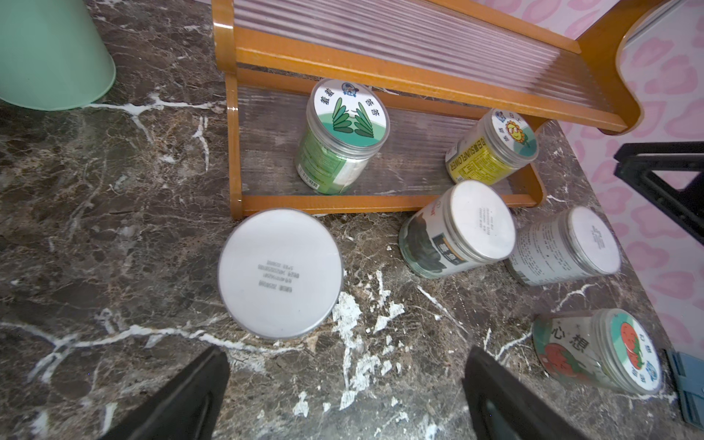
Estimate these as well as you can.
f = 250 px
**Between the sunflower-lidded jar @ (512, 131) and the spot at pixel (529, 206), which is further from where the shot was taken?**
the spot at pixel (529, 206)

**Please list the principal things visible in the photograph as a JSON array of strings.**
["lidded jars", "wooden rack", "dark marble-patterned surface", "pale green container", "pink patterned background", "black gripper fingers"]

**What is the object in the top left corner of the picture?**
A pale green container

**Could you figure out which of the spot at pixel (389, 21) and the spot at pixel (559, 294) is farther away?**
the spot at pixel (559, 294)

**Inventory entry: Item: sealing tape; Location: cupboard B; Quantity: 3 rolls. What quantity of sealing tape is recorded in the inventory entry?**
The recorded quantity of sealing tape is 3 rolls.

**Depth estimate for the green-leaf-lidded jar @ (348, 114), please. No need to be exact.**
about 234 mm

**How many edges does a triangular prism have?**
A triangular prism has nine edges.

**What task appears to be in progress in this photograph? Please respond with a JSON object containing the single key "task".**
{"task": "arranging lidded jars on a wooden rack"}

